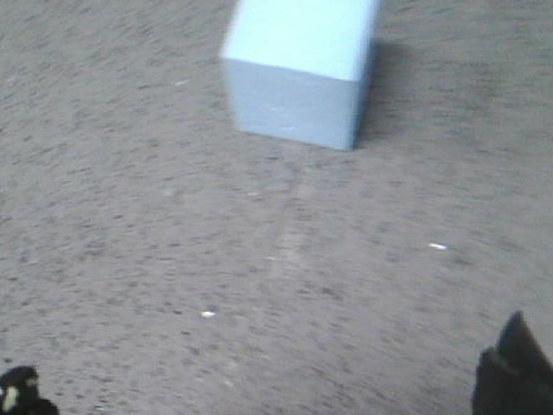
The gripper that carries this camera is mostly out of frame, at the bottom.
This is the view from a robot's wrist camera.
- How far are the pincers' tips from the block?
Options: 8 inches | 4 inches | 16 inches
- 8 inches
